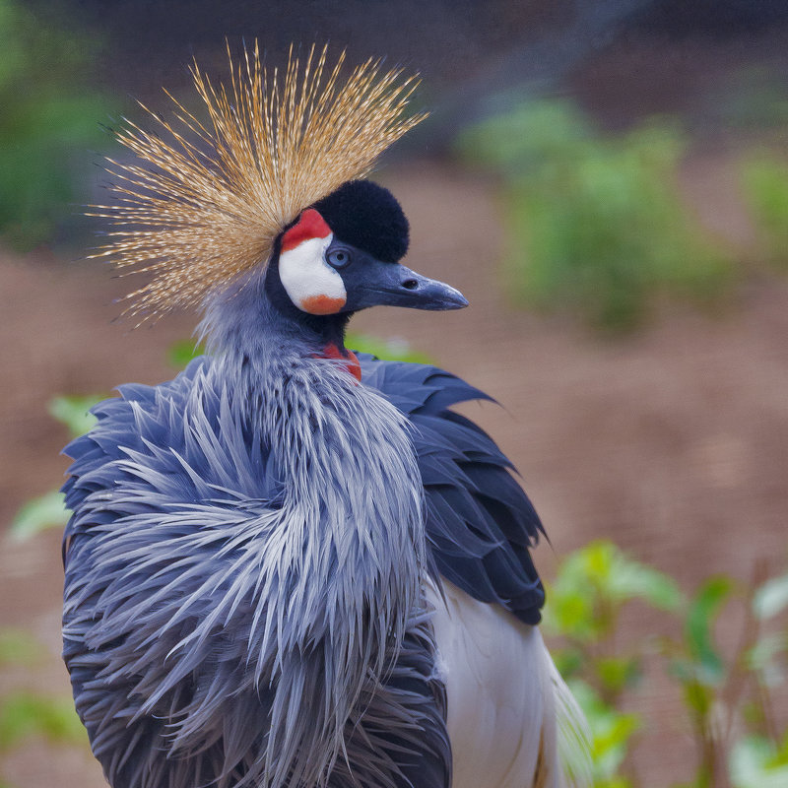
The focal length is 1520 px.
(1) Quick one: depth of the green leaf at column 705, row 623 (millimeters)? No need to be exact. Say it as you would aloud.
Solution: Nine hundred fifty-five millimetres
